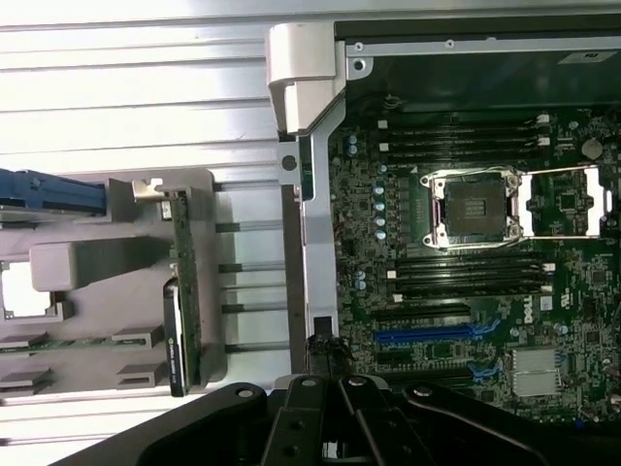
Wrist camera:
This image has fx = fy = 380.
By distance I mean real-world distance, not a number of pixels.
**How far are point (x=27, y=326) and point (x=495, y=221) from each other?**
Around 453 mm, point to point.

**Looking at this photo, what's the depth of point (x=495, y=221)?**
Roughly 355 mm.

**Point (x=610, y=286) — depth?**
363 mm.

**Please tell me the depth of point (x=392, y=85) as seen from the camera.**
I'd say 271 mm.

**With point (x=439, y=83) as zero, what's the depth of point (x=27, y=326)?**
by 90 mm

**Tell me the distance from the viewpoint to point (x=494, y=329).**
Around 360 mm.

